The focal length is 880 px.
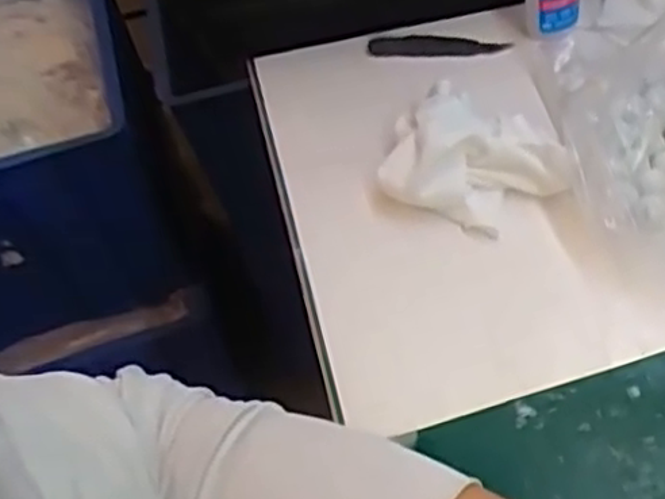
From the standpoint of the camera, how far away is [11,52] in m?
1.140

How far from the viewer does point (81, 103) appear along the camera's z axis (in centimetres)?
111.2

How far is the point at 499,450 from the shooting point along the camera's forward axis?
35.4 cm

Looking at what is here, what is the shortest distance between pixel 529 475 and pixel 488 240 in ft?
0.415

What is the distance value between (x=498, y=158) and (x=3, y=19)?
933 millimetres

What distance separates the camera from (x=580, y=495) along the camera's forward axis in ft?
1.095

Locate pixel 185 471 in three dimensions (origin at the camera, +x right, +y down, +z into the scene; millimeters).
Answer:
(-47, 75, 312)

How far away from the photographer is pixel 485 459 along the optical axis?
35.4 centimetres

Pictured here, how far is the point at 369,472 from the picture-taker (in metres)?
0.306

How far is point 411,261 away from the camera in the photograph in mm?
435

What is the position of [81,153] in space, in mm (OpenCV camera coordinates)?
(-242, -96, 969)

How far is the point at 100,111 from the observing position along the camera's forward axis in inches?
44.16

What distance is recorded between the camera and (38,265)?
3.624 feet

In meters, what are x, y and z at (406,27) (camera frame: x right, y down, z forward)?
(0.047, -0.136, 0.548)
